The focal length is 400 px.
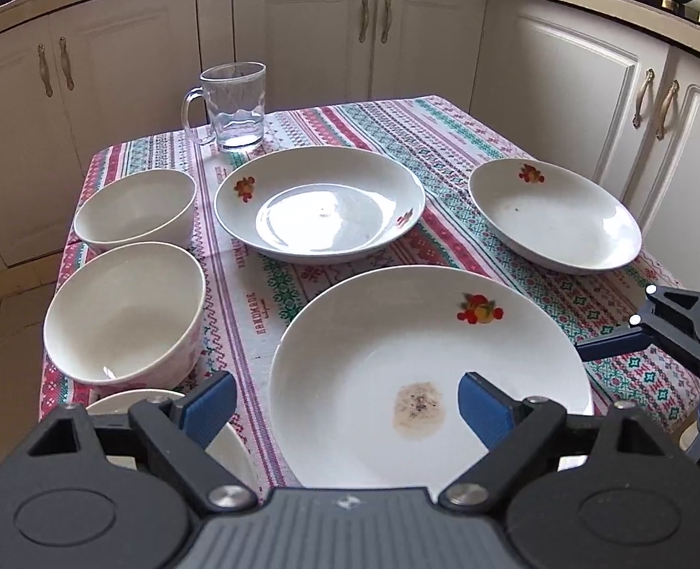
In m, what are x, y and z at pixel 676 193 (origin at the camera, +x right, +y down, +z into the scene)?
(0.698, -0.193, 0.638)

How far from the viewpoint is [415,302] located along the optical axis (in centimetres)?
26.7

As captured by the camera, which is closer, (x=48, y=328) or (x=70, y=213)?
(x=48, y=328)

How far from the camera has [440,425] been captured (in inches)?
8.49

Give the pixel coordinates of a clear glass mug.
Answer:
(237, 108)

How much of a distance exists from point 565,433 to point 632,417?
0.019 m

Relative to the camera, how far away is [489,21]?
0.986m

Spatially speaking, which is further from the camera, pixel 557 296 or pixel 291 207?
pixel 291 207

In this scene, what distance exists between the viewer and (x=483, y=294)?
0.262 metres

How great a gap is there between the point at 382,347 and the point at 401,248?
111mm

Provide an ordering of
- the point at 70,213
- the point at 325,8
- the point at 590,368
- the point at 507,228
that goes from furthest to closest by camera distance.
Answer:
the point at 70,213, the point at 325,8, the point at 507,228, the point at 590,368

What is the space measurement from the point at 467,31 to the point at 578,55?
15.56 inches

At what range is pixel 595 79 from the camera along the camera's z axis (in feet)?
2.409

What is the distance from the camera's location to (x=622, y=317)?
11.06 inches

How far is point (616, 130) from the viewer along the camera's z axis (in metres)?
0.733

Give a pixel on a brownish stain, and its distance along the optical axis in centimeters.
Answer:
[419,411], 22.2 centimeters

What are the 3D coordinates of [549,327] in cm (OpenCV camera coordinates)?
(12.7, 2.7, 23.4)

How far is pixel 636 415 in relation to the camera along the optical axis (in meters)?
0.077

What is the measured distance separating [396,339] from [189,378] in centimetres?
13.5
